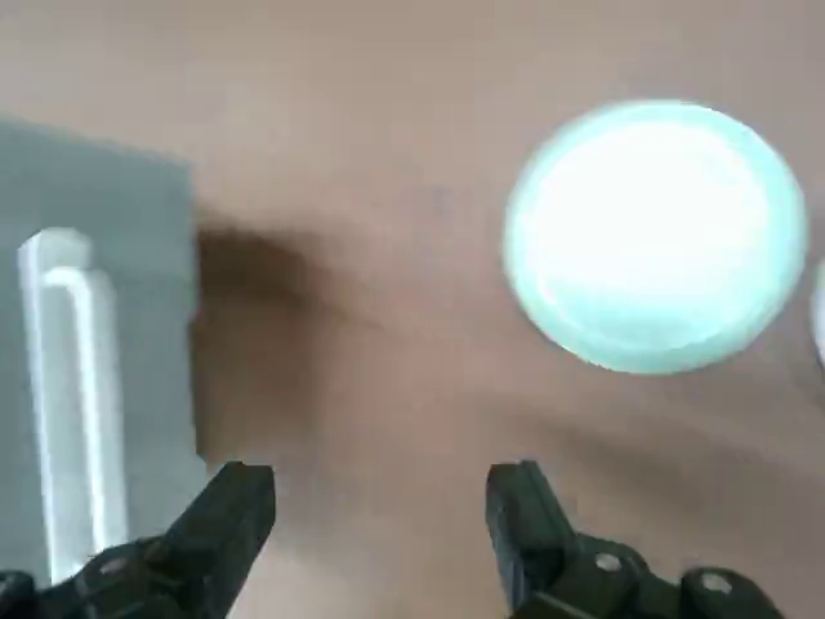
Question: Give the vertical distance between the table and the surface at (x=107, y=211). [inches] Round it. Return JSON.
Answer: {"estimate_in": 8}

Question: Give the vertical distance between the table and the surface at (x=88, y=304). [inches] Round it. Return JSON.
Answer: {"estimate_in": 10}

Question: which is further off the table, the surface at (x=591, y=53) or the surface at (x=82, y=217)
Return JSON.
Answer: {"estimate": "surface at (x=82, y=217)"}

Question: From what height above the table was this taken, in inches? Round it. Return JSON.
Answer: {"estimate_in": 16}

